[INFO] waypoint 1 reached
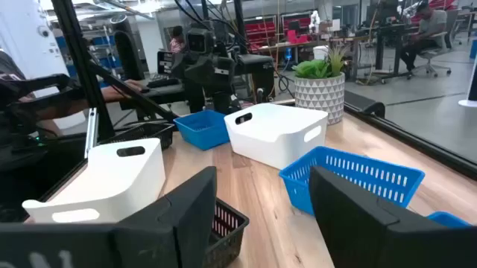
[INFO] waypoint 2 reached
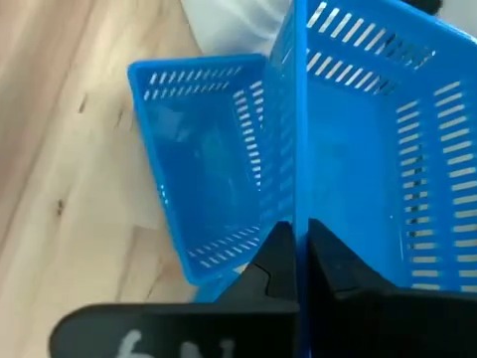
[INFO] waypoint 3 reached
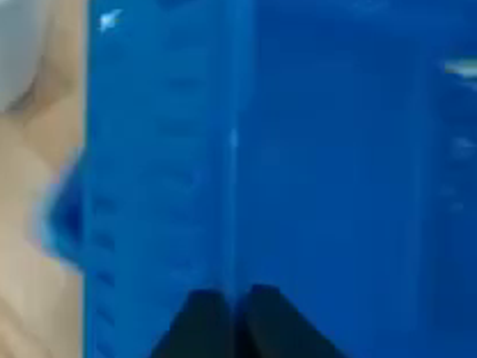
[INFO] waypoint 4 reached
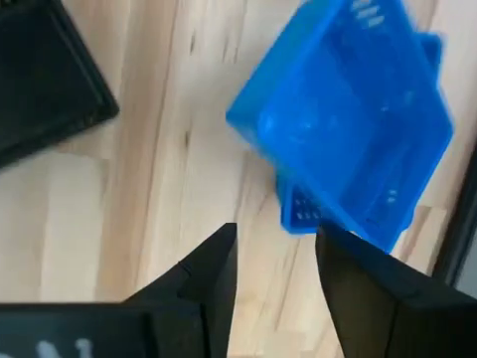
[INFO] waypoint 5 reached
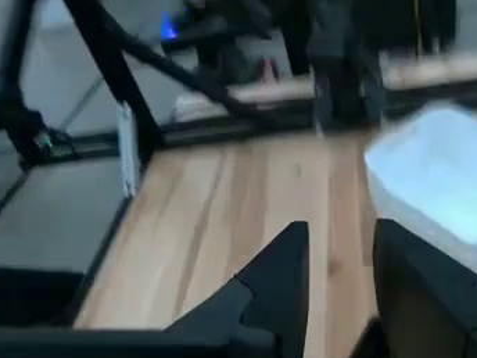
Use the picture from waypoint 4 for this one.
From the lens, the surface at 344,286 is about 8.0 cm away.
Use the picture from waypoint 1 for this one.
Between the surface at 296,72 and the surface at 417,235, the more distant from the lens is the surface at 296,72.
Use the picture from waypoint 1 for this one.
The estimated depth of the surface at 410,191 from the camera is 28.2 cm.
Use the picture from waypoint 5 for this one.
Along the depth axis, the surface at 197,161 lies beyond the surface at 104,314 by 17.9 cm.
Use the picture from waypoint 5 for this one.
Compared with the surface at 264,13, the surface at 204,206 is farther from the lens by 29.9 cm.
